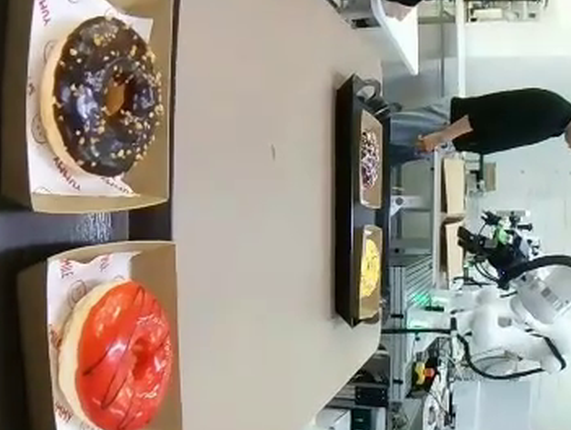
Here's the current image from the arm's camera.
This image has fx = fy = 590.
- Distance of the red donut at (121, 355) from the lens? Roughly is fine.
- 33 centimetres
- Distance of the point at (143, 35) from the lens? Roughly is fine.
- 38 centimetres
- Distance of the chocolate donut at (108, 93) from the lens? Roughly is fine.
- 32 centimetres
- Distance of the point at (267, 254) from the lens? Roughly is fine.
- 64 centimetres
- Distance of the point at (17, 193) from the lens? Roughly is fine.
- 28 centimetres
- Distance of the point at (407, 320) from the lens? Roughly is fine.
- 261 centimetres
